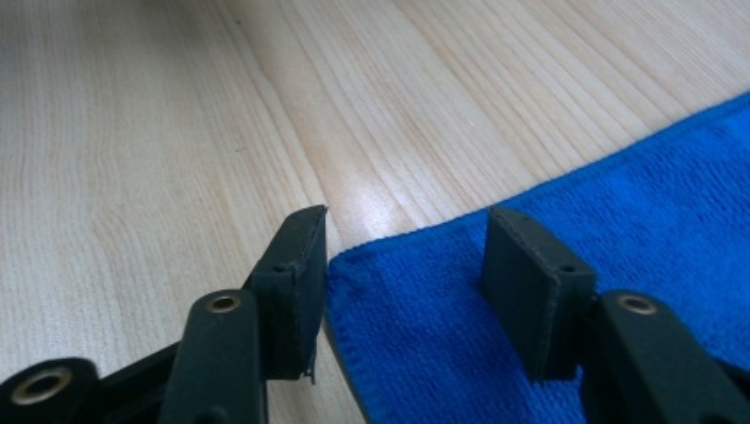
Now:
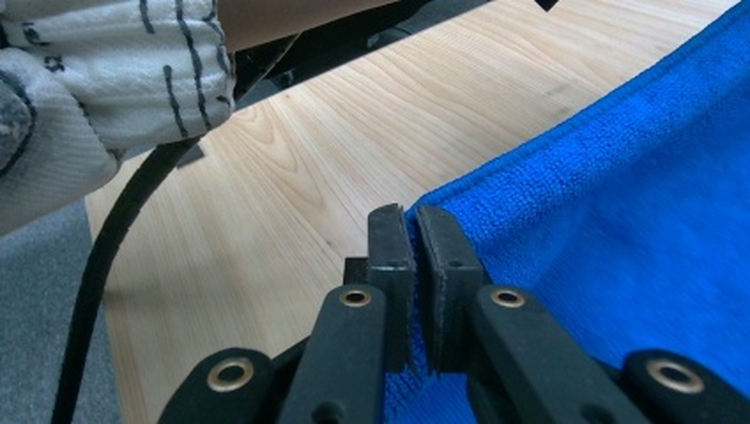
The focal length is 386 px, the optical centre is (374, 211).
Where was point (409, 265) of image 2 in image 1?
on the gripper
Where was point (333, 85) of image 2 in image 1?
out of view
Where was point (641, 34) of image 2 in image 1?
out of view
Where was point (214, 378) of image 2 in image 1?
on the gripper
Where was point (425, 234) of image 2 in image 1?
on the gripper
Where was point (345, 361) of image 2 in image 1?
on the gripper
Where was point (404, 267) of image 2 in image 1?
on the gripper
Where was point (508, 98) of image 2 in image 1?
out of view
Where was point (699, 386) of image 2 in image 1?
on the gripper
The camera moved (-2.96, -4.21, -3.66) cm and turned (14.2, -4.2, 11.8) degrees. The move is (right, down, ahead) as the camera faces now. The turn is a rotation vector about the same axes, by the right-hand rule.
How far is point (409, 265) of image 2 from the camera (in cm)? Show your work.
In image 1: it moves with the camera, so can't triangulate
Estimated depth: about 7.8 cm
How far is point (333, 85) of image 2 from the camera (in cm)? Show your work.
In image 1: out of view, so can't triangulate
Estimated depth: about 32.0 cm
